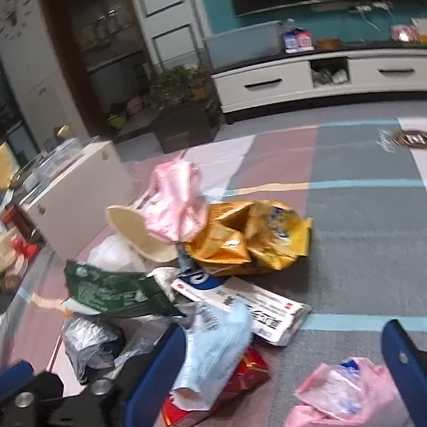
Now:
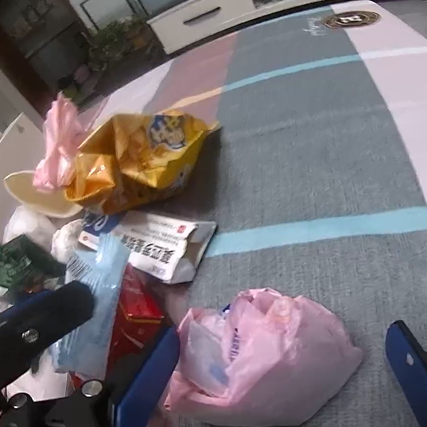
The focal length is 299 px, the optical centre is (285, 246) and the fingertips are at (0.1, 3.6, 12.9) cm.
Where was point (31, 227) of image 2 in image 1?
[124, 261]
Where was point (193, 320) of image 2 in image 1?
[329, 372]
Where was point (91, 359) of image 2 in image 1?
[212, 390]
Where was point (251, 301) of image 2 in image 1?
[365, 365]
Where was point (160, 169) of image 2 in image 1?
[287, 258]
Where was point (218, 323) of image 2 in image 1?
[344, 375]
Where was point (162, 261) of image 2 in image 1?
[270, 326]
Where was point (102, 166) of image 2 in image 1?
[237, 242]
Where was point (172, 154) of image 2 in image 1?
[283, 243]
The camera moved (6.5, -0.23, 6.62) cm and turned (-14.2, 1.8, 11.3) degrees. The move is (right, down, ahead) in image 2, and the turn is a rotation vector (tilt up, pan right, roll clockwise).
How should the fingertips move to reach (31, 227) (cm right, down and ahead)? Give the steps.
Match in image 1: (124, 261)
Lens distortion: too large to triangulate
Depth ≈ 20.9 cm
Right of the camera ≈ -24.5 cm
Down from the camera ≈ -1.8 cm
From the fingertips = (right, down, depth) - fingertips = (-24.5, -1.8, 20.9) - (0.1, 3.6, 12.9) = (-24.6, -5.4, 8.0) cm
Between the fingers? no
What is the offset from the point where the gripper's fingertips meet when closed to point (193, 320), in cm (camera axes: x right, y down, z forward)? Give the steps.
Match in image 1: (329, 372)
Lens distortion: too large to triangulate
Depth ≈ 10.9 cm
Right of the camera ≈ -3.5 cm
Down from the camera ≈ 2.9 cm
From the fingertips = (right, down, depth) - fingertips = (-3.5, 2.9, 10.9) - (0.1, 3.6, 12.9) = (-3.6, -0.7, -2.0) cm
Between the fingers? maybe
